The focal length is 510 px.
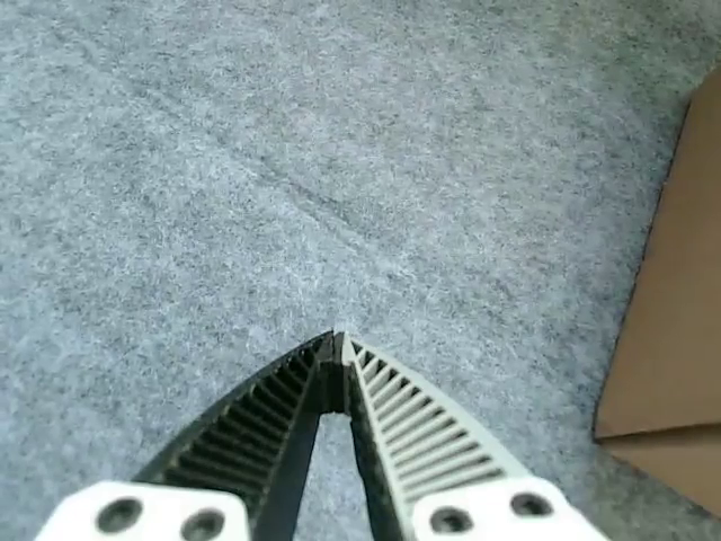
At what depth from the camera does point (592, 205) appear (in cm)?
20.6

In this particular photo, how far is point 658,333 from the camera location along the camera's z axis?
0.530 ft

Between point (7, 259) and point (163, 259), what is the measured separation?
0.047 metres

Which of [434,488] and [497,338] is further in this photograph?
[497,338]

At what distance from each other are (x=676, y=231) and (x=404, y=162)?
101 mm

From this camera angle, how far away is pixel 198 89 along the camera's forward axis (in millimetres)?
199

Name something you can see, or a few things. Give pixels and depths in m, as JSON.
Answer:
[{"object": "box wall", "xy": [676, 282], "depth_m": 0.166}]

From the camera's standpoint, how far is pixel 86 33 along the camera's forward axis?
20.1 cm

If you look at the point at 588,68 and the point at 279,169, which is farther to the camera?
the point at 588,68

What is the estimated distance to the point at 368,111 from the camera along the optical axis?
20.8cm

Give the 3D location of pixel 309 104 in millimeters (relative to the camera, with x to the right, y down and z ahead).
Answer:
(-21, -66, 204)

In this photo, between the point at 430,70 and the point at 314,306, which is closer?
the point at 314,306

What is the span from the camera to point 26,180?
17.2 cm

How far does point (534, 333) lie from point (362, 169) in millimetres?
87

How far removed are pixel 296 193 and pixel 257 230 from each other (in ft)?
0.069

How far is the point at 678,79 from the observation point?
0.820ft

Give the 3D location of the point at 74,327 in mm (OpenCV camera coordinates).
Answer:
(-87, 18, 155)

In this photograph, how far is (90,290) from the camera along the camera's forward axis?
0.160m
